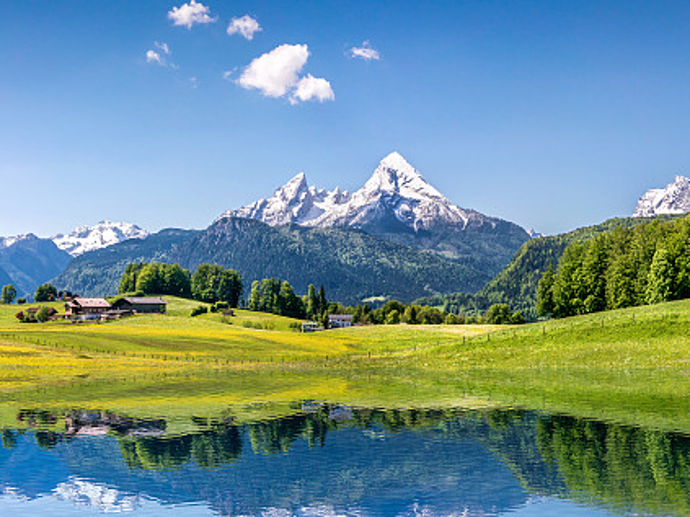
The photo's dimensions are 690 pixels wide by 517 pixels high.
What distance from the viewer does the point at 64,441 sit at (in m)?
40.5

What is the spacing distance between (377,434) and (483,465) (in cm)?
1024

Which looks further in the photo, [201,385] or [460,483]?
[201,385]

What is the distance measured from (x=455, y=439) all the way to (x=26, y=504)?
70.1 ft

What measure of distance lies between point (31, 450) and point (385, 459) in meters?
16.8

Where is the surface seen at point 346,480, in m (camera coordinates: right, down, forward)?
(0.05, 8.39, 30.49)

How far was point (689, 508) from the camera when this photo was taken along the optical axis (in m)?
25.3

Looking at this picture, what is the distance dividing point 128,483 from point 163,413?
22.6 metres

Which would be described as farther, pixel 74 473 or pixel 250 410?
pixel 250 410

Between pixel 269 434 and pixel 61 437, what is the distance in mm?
10811

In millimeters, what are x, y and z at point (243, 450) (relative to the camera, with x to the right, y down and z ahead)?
(-4749, 9016, 37739)

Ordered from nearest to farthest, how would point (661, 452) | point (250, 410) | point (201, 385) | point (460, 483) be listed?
point (460, 483) → point (661, 452) → point (250, 410) → point (201, 385)

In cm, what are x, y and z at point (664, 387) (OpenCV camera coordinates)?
(2535, 1027, 6521)

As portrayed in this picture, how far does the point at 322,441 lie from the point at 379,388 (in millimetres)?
32837

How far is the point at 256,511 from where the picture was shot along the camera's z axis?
25.9m

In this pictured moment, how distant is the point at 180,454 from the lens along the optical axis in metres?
36.7

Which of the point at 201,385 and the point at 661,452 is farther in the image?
the point at 201,385

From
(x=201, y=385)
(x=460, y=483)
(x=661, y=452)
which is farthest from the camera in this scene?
(x=201, y=385)

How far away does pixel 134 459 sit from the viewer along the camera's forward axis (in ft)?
116

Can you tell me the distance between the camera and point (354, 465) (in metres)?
33.6

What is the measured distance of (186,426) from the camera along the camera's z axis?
46.1 meters

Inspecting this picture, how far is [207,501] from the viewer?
27524mm

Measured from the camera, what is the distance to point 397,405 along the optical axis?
5792 centimetres
